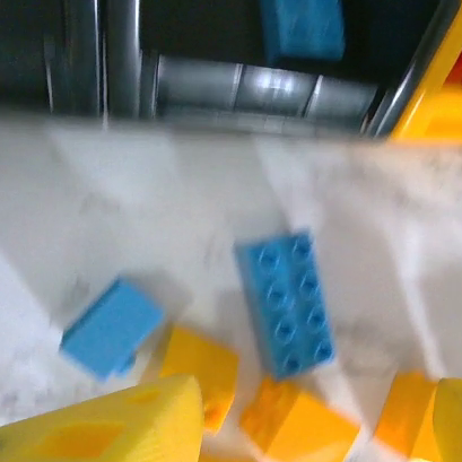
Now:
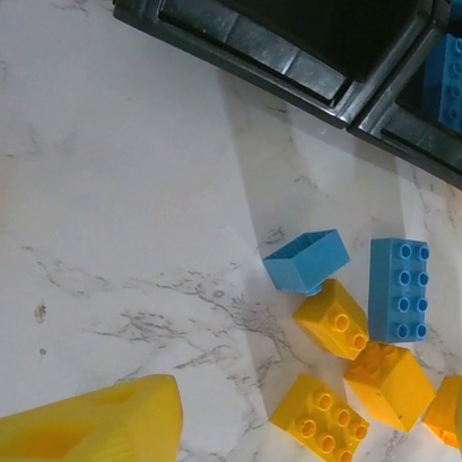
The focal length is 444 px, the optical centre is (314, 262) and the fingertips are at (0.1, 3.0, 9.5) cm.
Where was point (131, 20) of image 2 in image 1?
out of view
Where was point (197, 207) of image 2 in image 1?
out of view
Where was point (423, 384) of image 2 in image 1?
[335, 424]
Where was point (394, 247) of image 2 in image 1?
[253, 257]
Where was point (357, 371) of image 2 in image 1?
[248, 424]
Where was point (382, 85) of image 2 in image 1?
[103, 33]
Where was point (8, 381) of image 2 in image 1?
out of view
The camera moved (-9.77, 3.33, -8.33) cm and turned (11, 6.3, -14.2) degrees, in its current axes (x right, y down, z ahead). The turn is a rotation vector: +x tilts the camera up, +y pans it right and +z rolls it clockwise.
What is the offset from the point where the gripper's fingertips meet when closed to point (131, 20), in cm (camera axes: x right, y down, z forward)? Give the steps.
In image 1: out of view, so can't triangulate
Depth ≈ 17.8 cm
Right of the camera = (x - centre x) · depth / focal length = (131 - 314) · 17.8 / 444 = -7.3 cm
Down from the camera = (y - centre y) · depth / focal length = (20 - 262) · 17.8 / 444 = -9.7 cm
Offset = (right, down, depth) - fingertips = (-7.3, -9.7, 17.8) - (0.1, 3.0, 9.5) = (-7.4, -12.7, 8.3) cm
Is that point where the fingertips would close? no
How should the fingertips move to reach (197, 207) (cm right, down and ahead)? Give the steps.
In image 1: out of view, so can't triangulate
Depth ≈ 22.1 cm
Right of the camera = (x - centre x) · depth / focal length = (197 - 314) · 22.1 / 444 = -5.8 cm
Down from the camera = (y - centre y) · depth / focal length = (207 - 262) · 22.1 / 444 = -2.7 cm
Offset = (right, down, depth) - fingertips = (-5.8, -2.7, 22.1) - (0.1, 3.0, 9.5) = (-5.9, -5.7, 12.6) cm
Is that point where the fingertips would close? no
